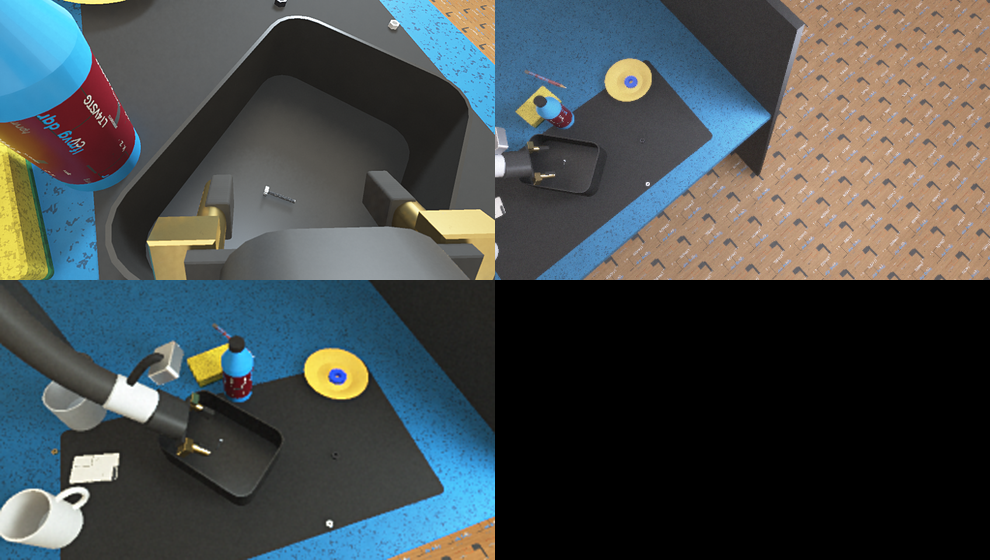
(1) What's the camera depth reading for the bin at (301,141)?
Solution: about 0.22 meters
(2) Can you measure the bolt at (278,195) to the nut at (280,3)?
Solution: about 0.23 meters
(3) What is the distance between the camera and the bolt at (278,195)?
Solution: about 0.19 meters
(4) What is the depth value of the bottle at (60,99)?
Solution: about 0.12 meters
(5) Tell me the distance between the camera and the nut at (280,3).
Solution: about 0.31 meters
